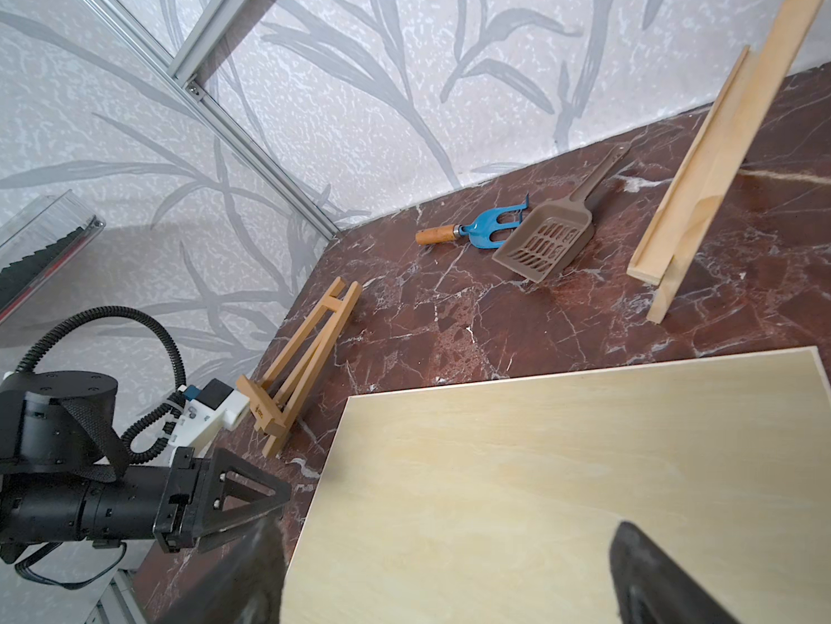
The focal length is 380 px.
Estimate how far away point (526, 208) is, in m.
0.519
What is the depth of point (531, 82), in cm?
51.9
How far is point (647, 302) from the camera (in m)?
0.343
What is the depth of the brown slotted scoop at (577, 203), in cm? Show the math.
Real span ≈ 19.5 cm
Opposite edges: (519, 273), (628, 143)
Span in pixels = sqrt((628 - 519)^2 + (273 - 143)^2) = 170 px
Distance from the camera = focal length * real span / span in pixels = 380 * 19.5 / 170 = 43.6 cm
